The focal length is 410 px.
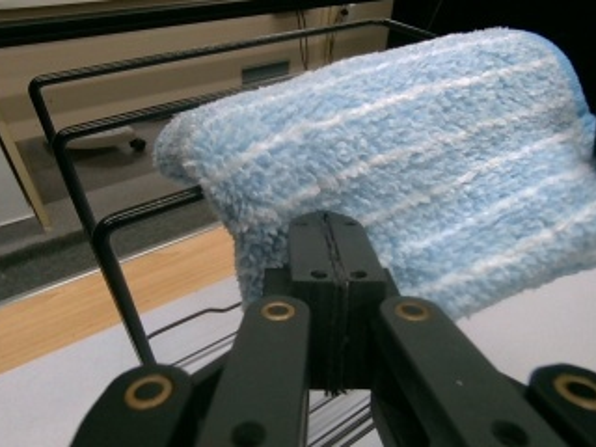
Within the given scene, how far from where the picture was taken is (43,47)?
3.532 ft

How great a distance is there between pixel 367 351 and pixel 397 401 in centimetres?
1.2

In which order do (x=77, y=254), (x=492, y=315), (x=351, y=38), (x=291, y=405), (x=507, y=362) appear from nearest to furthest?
(x=291, y=405)
(x=507, y=362)
(x=492, y=315)
(x=77, y=254)
(x=351, y=38)

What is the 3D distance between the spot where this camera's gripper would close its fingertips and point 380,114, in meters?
0.044

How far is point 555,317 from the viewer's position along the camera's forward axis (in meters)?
0.420

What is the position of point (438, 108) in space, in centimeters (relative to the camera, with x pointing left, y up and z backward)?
(-4.7, 3.8, -13.6)

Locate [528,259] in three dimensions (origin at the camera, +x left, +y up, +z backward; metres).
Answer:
(-0.073, -0.012, -0.131)

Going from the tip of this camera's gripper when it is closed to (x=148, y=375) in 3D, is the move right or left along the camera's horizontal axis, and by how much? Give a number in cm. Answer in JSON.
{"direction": "left", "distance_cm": 2.6}

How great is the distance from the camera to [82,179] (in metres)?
1.555

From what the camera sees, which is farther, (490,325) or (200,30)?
(200,30)

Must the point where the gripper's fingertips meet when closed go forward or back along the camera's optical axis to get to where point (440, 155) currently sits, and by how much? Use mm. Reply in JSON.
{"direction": "forward", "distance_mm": 20}

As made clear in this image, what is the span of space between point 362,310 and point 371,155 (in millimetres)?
56

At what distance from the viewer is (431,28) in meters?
1.366

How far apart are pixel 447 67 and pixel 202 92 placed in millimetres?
1417

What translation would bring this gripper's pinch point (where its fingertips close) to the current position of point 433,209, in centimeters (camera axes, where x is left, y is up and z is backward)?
(-3.8, 1.2, -1.7)

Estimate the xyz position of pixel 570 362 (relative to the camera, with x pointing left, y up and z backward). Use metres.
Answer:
(-0.251, -0.128, -0.381)

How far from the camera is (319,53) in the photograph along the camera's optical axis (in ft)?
5.232

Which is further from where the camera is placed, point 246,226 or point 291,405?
point 246,226

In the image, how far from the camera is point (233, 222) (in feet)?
0.346

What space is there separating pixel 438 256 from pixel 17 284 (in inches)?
53.46

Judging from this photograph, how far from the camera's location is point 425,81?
138 mm

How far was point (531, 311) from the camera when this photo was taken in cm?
42.4

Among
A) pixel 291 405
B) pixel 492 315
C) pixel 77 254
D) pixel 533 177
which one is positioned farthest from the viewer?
pixel 77 254

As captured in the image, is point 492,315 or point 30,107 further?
point 30,107

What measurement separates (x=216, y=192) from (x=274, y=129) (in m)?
0.024

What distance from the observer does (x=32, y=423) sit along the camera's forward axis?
30.3 centimetres

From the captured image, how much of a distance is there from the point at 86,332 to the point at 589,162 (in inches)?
16.36
